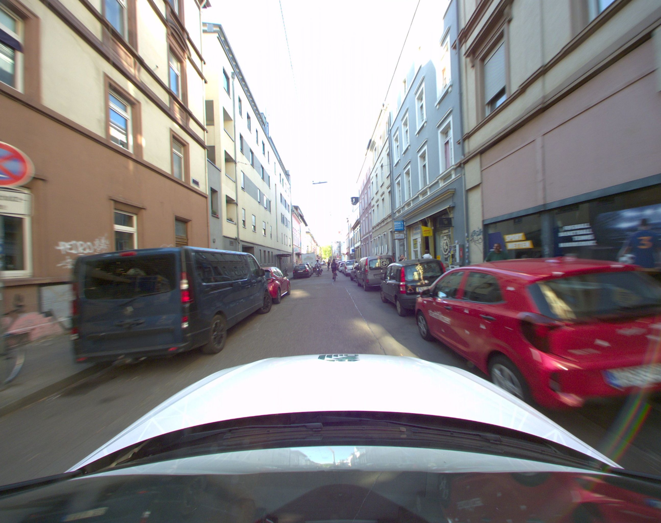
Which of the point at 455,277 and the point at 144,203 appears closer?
the point at 455,277

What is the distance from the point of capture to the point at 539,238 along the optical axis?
6.45m

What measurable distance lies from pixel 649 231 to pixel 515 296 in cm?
405

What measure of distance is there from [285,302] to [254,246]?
12.8 meters

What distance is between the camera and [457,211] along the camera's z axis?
1027 cm

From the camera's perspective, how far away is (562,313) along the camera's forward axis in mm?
2197

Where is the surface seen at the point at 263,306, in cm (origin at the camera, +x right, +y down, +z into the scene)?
(-232, 149, 799)

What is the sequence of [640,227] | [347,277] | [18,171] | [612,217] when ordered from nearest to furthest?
[18,171], [640,227], [612,217], [347,277]

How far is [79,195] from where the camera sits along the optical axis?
6297mm

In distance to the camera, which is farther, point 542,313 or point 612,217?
point 612,217

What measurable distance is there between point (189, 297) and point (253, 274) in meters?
2.99

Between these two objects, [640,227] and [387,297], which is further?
[387,297]

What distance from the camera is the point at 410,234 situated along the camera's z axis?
1661 cm

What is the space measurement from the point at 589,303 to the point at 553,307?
0.42 m

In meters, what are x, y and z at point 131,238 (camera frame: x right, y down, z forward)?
(-6.98, -0.71, 8.48)

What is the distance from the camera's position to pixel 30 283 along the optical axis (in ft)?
17.0

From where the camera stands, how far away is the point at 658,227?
4.14 metres

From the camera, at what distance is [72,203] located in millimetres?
6128

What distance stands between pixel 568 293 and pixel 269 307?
7412mm

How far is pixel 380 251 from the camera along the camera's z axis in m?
26.0

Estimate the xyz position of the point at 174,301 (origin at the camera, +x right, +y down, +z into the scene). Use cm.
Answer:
(-248, 63, 382)

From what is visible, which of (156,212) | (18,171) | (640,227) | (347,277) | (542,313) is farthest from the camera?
(347,277)

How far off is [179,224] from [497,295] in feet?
39.9
